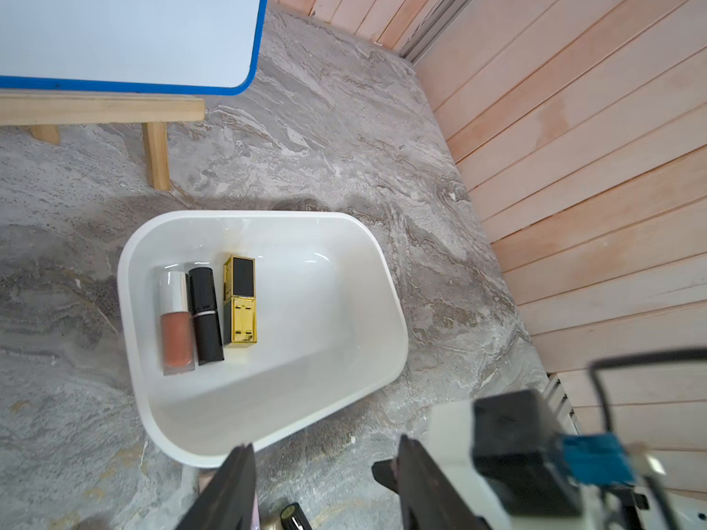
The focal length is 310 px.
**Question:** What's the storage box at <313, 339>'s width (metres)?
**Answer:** 0.162 metres

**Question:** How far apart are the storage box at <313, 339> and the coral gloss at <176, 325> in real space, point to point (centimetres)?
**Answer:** 13.6 centimetres

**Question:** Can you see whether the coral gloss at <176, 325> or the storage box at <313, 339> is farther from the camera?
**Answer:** the storage box

